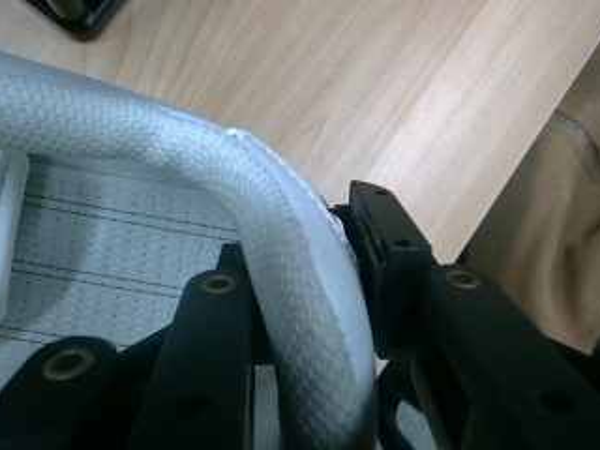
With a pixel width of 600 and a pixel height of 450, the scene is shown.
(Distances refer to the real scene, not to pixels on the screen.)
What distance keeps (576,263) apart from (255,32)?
238mm

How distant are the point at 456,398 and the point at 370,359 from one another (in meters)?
0.015

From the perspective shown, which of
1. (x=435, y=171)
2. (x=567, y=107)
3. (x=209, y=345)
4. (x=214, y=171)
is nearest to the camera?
(x=209, y=345)

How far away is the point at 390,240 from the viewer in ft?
0.271

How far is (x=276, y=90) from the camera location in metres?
0.238

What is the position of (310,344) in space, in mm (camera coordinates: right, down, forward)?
(2, 21, 70)

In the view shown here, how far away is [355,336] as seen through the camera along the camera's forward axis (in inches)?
2.87

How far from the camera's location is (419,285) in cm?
8.3

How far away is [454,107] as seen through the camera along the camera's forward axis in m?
0.262

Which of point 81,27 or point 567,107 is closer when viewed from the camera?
point 81,27

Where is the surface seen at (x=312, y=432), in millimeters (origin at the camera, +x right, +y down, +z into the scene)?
(2, 34, 66)

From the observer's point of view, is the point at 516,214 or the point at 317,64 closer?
the point at 317,64

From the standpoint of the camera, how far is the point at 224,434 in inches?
1.89

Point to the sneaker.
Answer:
[79,120]

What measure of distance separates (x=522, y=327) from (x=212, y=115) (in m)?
0.203

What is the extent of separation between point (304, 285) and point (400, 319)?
0.024m

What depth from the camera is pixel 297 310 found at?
0.073m

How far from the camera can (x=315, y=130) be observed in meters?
0.244
